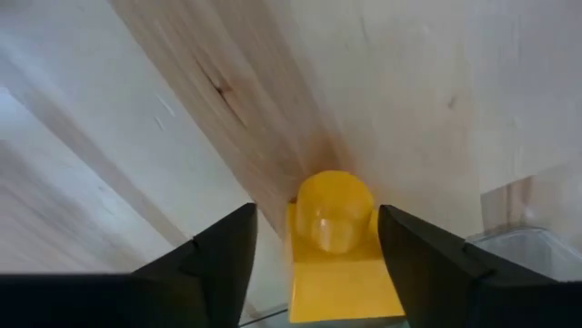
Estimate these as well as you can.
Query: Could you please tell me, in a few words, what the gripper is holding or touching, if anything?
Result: A yellow block with a knob
Query: how far is the yellow brick seen at (336, 246) from the spot at pixel (307, 261) in real life
I need it in cm. Number only.
Result: 1.1
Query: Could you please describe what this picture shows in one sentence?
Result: A gripper with two dark fingers has a yellow block with a raised knob between them, above a pale wooden surface with something clear at the lower right.
Query: nearer the camera? the spot at pixel (283, 192) or the yellow brick seen at (336, 246)
Result: yellow brick seen at (336, 246)
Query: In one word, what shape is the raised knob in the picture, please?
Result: Round
